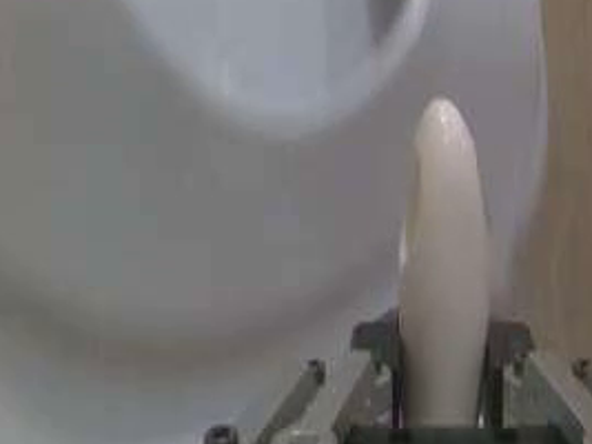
The point at (21,129) is how far from the camera?
(1) 22.9 cm
(2) 11.2 cm
-> (1) 22.9 cm
The point at (446,274) is how far from the camera?
(1) 17.8 cm
(2) 25.0 cm
(3) 35.1 cm
-> (1) 17.8 cm
The point at (231,376) is how far from the camera?
(1) 29.7 cm
(2) 15.8 cm
-> (1) 29.7 cm
The point at (118,347) is how far from the camera?
(1) 42.4 cm
(2) 26.3 cm
-> (2) 26.3 cm
The point at (488,49) is how far from the camera?
(1) 20.2 cm
(2) 36.1 cm
(3) 6.3 cm
(4) 11.3 cm
-> (2) 36.1 cm
